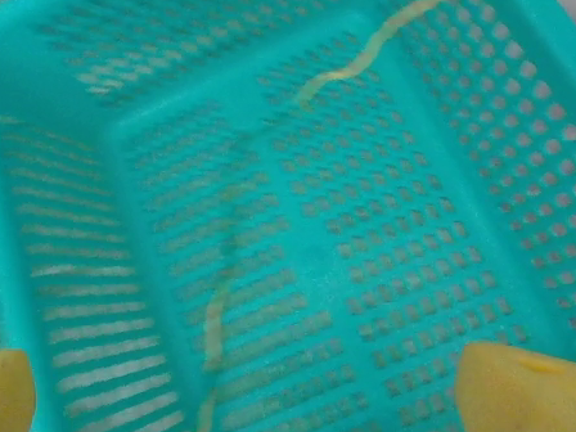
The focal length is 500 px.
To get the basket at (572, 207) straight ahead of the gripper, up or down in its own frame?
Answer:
Go down.
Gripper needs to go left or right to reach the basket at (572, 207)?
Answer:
My answer: right.
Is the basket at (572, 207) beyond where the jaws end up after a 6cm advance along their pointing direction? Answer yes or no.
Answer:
yes
